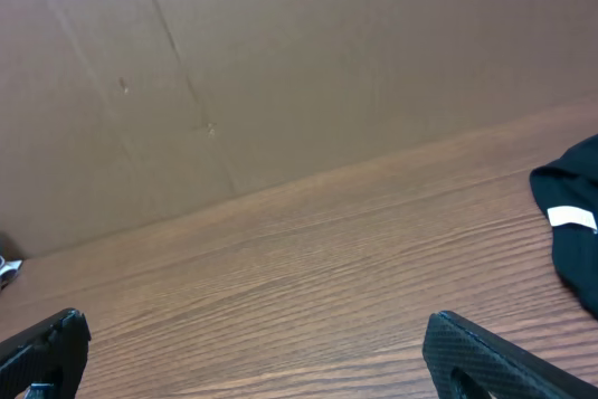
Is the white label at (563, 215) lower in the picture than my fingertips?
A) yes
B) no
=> B
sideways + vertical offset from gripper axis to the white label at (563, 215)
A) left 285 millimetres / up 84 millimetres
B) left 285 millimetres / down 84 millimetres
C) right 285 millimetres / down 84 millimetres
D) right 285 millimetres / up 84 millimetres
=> C
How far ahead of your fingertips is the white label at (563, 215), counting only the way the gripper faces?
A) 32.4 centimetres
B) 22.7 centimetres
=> B
